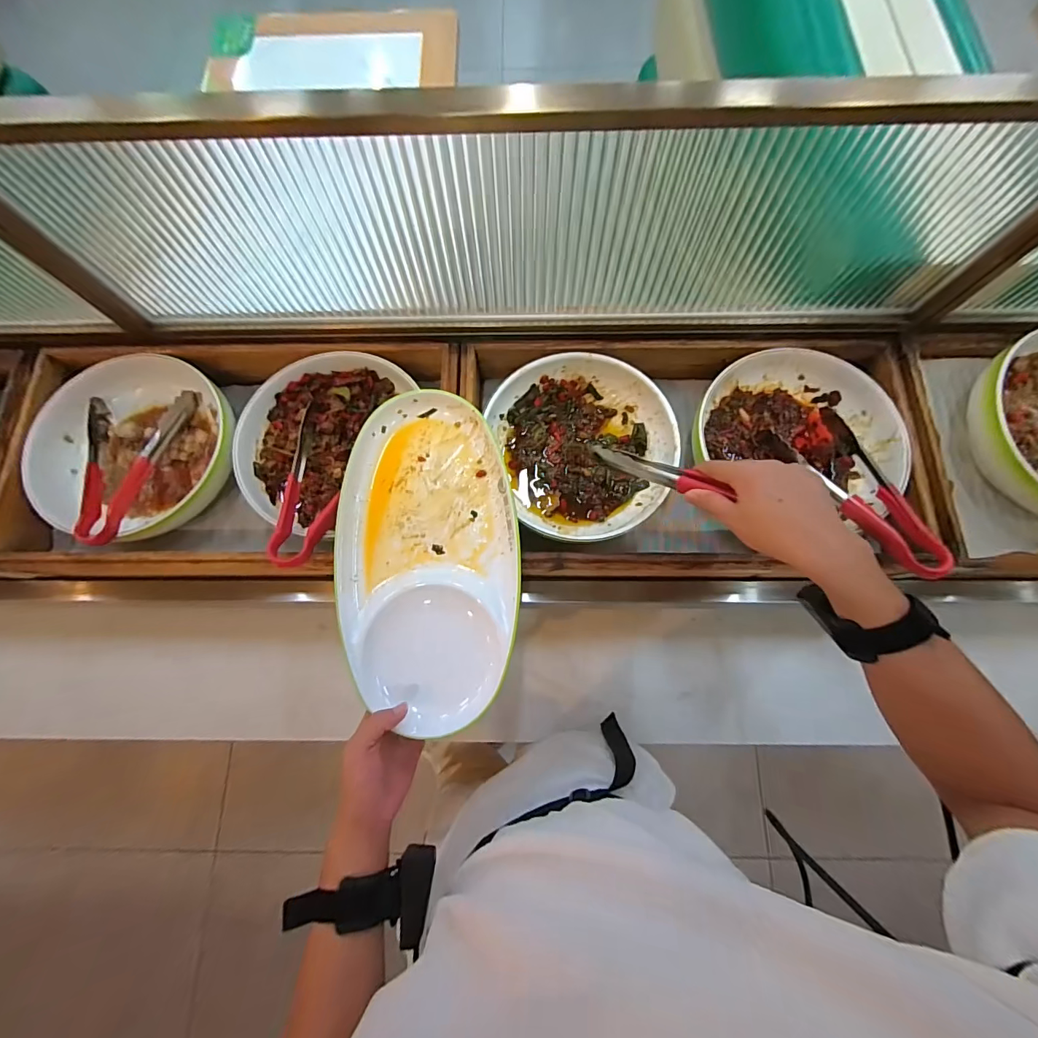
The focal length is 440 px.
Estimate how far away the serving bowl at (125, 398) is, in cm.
56.5
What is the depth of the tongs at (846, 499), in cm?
52.0
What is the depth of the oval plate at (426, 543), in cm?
47.7
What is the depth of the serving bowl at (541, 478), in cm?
55.4
